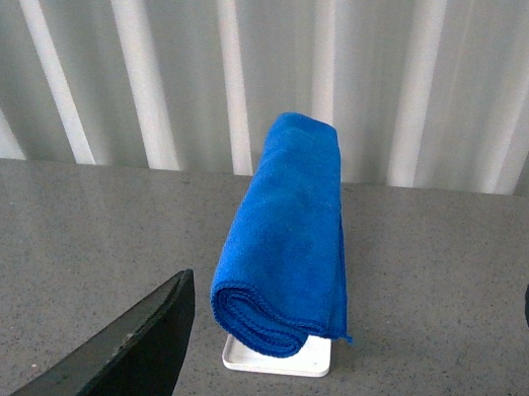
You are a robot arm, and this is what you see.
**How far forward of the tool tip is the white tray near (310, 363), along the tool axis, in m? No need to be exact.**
0.19 m

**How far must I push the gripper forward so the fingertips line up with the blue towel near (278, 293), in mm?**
143 mm

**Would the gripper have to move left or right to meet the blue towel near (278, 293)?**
left

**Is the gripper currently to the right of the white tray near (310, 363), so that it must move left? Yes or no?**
yes

